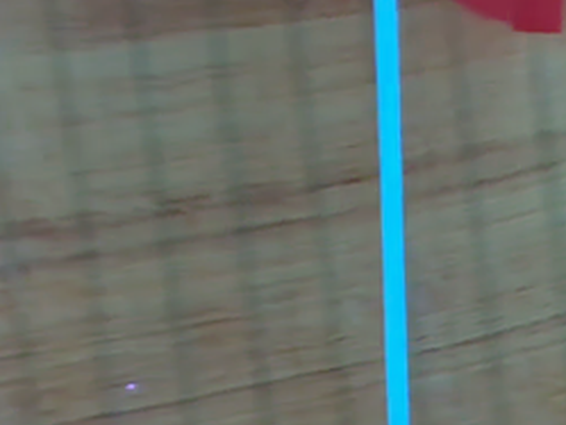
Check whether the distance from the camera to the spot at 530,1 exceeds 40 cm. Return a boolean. false
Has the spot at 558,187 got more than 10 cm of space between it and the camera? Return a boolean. true
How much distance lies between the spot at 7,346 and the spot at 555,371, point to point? ~16.2 cm
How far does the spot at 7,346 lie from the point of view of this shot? ~30.9 cm
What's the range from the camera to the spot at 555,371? ~30.6 cm
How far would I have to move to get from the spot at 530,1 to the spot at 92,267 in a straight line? ~15.0 cm
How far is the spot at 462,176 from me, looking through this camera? ~30.3 cm
